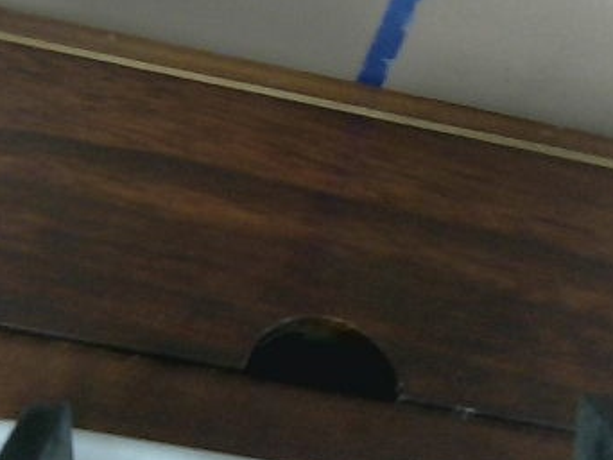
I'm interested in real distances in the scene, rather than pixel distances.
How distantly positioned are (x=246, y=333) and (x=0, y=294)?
0.06 meters

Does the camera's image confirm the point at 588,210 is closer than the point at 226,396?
No

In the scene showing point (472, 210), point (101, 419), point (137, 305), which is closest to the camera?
point (101, 419)

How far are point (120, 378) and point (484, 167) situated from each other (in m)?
0.14

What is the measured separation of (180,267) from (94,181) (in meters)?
0.04

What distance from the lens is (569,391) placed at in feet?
0.77

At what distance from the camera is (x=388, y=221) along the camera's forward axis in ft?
0.84

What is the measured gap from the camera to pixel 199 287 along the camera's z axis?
8.95 inches

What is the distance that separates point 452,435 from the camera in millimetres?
217

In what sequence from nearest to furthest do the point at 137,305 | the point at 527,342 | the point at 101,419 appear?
1. the point at 101,419
2. the point at 137,305
3. the point at 527,342

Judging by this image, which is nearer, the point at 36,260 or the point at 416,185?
the point at 36,260

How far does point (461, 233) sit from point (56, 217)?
12.1 centimetres

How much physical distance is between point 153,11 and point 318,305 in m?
0.11

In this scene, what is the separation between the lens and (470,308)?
0.24 m

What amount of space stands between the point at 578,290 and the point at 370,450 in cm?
8.9

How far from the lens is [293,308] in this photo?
0.23 meters

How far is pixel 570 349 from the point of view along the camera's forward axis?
0.24m

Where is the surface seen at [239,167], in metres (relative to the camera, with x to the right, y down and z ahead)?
(-0.021, -0.019, 0.256)

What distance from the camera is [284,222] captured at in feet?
0.81

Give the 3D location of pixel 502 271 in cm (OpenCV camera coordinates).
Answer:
(5.9, 1.2, 25.6)

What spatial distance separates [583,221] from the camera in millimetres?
275

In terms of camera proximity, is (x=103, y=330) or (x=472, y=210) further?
(x=472, y=210)

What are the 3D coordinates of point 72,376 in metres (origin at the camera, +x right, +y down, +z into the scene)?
(-0.057, 0.036, 0.203)
